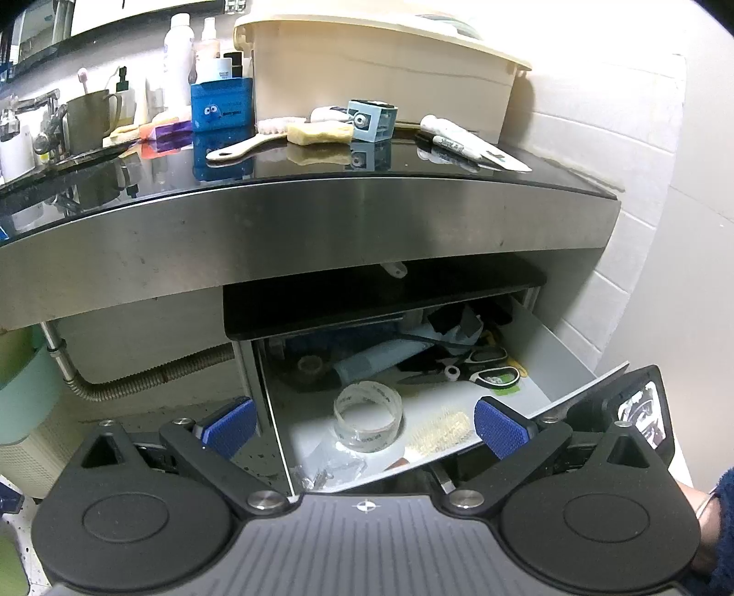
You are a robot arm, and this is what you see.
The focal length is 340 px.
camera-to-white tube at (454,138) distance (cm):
34
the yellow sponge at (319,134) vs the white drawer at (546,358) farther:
white drawer
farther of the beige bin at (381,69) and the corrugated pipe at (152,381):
corrugated pipe
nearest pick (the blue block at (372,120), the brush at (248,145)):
brush
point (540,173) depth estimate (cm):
32
